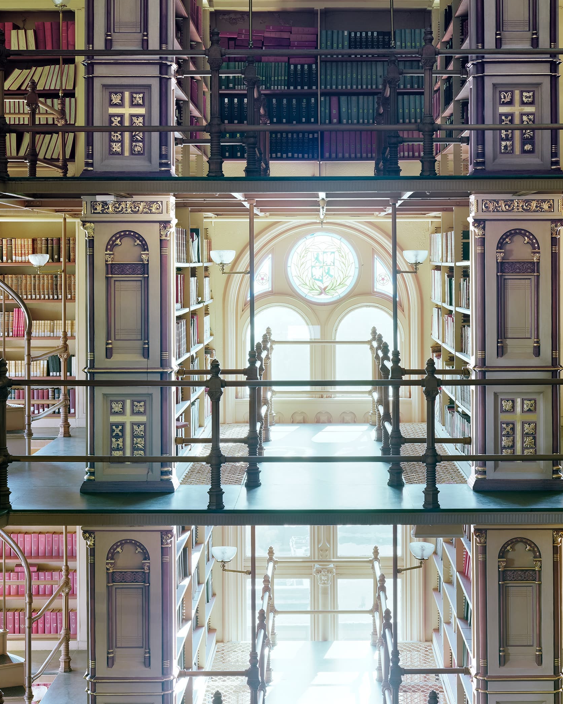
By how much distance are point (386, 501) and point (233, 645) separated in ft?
19.9

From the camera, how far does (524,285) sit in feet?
18.1

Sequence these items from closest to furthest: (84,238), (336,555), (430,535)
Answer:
(430,535), (84,238), (336,555)

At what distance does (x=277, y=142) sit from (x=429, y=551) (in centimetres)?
377

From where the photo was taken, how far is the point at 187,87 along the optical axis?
772 centimetres

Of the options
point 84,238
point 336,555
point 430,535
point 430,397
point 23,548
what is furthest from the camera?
point 336,555

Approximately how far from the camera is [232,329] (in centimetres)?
1083

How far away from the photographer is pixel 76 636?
8.79 m

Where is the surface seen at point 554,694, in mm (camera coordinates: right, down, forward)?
(1636, 2053, 5384)

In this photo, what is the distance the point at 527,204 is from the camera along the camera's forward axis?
18.0 feet

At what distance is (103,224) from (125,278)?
0.34 metres

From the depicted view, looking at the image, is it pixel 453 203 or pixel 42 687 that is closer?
pixel 453 203

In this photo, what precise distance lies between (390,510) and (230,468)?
2.04 m

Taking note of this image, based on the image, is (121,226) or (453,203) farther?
(453,203)

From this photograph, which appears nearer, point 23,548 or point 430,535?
point 430,535

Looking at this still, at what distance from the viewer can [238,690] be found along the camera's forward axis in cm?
961

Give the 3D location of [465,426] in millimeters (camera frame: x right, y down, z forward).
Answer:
(1421, 572, 7038)

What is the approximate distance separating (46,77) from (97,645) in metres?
5.19

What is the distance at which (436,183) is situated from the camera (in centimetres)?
523

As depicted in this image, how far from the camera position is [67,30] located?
8.43m

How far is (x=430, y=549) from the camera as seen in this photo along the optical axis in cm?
792

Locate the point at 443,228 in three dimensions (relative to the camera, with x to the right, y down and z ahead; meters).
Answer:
(1.53, -1.16, 8.72)

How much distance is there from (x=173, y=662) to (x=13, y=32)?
5.87 meters
